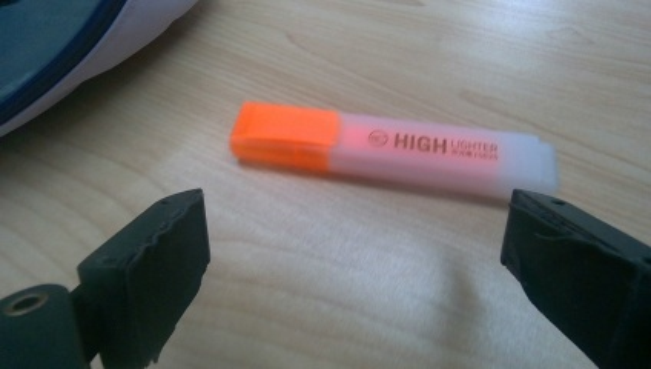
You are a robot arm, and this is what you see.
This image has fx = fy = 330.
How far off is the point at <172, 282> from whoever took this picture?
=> Roughly 72 mm from the viewpoint.
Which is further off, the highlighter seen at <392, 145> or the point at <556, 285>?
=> Farther: the highlighter seen at <392, 145>
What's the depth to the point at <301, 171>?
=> It's 136 mm away.
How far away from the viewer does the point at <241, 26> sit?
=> The camera is 177 mm from the point at <241, 26>.
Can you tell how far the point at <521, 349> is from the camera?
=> 104 mm.
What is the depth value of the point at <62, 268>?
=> Approximately 121 mm.
